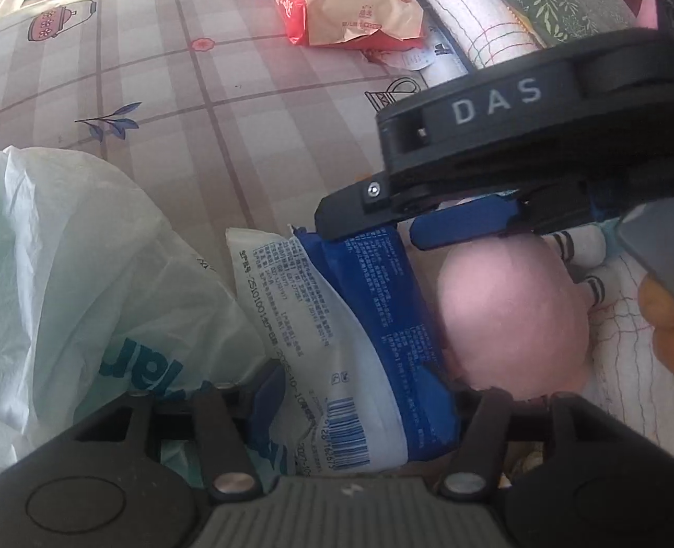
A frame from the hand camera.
**Depth order question: does the surface at x=275, y=324 come after the surface at x=312, y=107 going away from the camera? Answer yes or no.**
no

**Tell me the distance from the viewpoint to the surface at x=319, y=97. (in mm) Number only.**
264

**From this vantage point, how far off is the surface at x=482, y=1 (mm)? Number only.**
247

